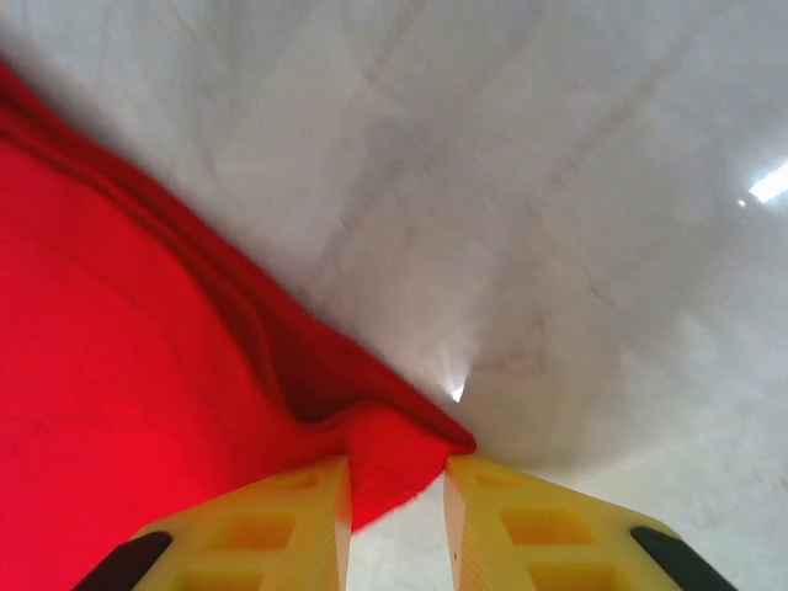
Was the camera aimed too far right to have the red t-shirt seen at (123, 369) centred?
a. yes
b. no
Answer: a
Trimming one side off the image so that the part of the red t-shirt seen at (123, 369) is cut out, which side goes, the left or right?
a. left
b. right
Answer: a
Moving the bright glare seen at (770, 185) the least distance sideways to touch a side border, which border, right or left, would it touch?
a. right
b. left
Answer: a
